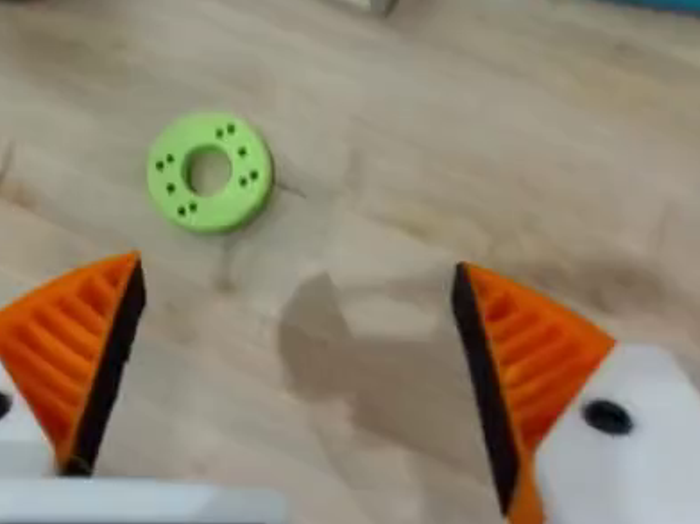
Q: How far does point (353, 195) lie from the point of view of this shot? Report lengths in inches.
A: The depth is 18.4 in.
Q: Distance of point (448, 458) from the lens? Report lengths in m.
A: About 0.453 m from the camera.
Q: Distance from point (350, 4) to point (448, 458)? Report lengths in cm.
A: About 32.8 cm.
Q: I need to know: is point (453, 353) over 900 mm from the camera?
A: No
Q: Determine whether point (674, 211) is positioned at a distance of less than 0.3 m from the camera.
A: No
